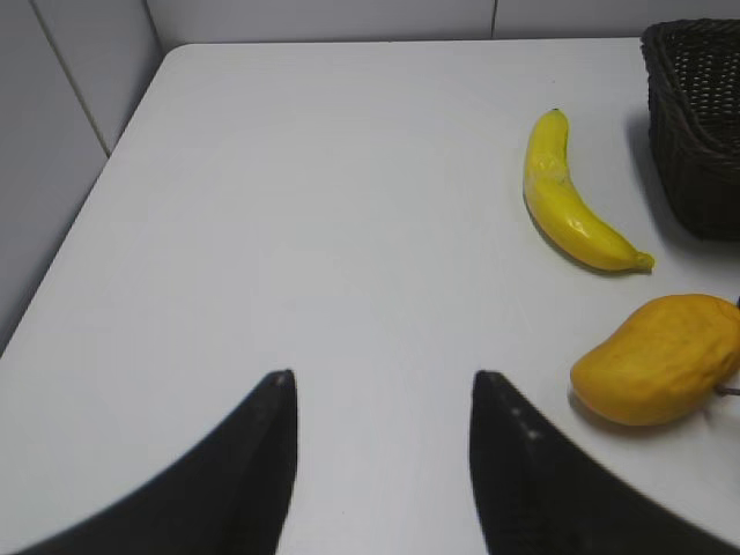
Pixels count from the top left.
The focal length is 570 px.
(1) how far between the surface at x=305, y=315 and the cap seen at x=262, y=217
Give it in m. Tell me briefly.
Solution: I can't see the cap here.
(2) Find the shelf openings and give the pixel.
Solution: I can't tell, because I don't see any shelf openings.
(3) 0.1 m: is the yellow-orange mango farther than that from the camera? Reply YES or NO.
Solution: YES
